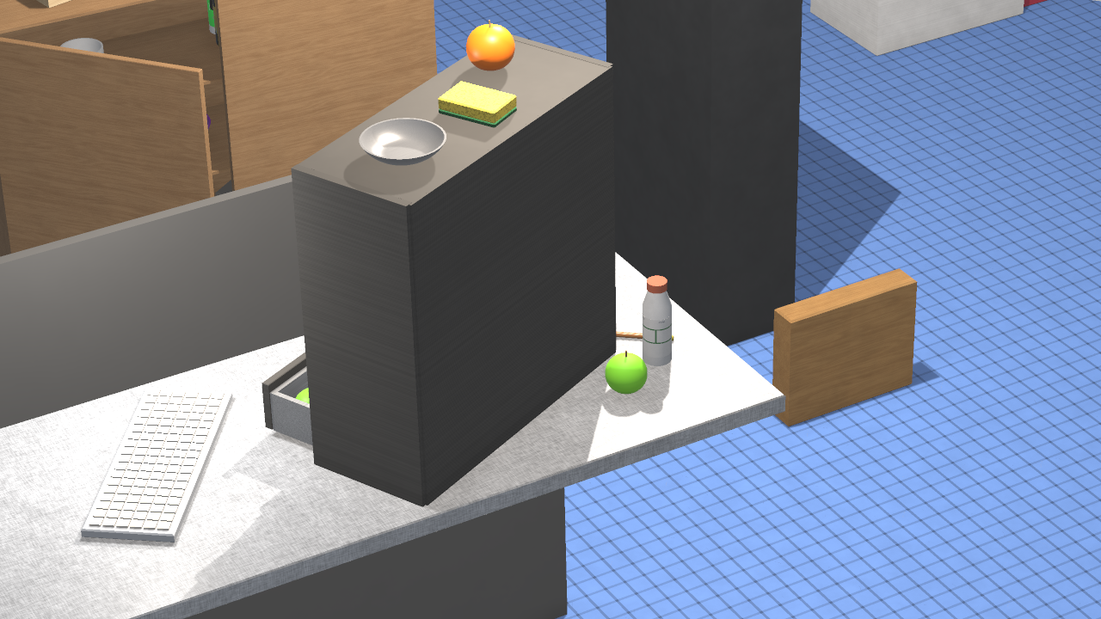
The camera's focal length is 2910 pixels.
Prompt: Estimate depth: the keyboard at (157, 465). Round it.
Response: Around 4.1 m.

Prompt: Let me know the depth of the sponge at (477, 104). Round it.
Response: Around 3.9 m.

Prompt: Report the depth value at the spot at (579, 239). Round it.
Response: Around 4.2 m.

